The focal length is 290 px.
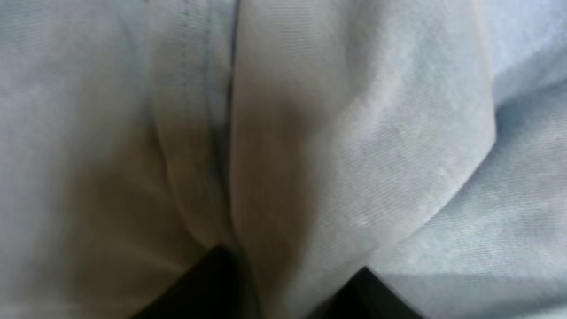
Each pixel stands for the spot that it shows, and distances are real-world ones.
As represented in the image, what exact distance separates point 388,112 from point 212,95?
0.055m

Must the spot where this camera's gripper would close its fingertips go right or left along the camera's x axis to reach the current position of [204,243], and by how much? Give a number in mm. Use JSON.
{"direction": "left", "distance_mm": 25}

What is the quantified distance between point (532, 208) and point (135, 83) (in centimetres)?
14.7

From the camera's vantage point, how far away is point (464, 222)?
106 millimetres

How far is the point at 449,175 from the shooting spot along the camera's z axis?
9.1 cm

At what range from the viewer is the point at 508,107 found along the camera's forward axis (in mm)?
107

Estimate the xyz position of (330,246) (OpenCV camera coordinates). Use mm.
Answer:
(13, 24, 81)

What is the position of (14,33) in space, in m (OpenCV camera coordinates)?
(-0.079, -0.037, 0.084)

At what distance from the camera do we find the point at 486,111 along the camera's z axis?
0.098m

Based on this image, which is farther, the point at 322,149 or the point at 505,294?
the point at 505,294

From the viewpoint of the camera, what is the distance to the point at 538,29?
0.102 meters

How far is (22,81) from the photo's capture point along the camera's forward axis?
8.9cm

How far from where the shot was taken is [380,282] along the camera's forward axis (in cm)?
7.0

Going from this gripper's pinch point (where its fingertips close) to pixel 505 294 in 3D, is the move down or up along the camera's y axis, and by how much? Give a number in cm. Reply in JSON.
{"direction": "down", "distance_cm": 1.8}

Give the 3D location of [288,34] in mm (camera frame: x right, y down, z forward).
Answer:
(1, -38, 87)

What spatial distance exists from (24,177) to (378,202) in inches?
4.39

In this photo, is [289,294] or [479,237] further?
[479,237]

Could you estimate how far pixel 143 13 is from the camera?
0.089 metres

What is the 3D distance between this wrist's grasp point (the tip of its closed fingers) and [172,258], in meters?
0.037

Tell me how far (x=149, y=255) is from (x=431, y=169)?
0.097m

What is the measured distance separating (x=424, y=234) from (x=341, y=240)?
4.3cm

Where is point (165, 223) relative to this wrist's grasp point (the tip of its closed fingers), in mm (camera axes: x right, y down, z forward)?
(-39, -12, 2)

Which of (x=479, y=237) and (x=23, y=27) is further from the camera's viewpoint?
(x=479, y=237)

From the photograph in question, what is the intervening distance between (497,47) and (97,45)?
0.449ft

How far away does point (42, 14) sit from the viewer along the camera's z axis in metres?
0.084
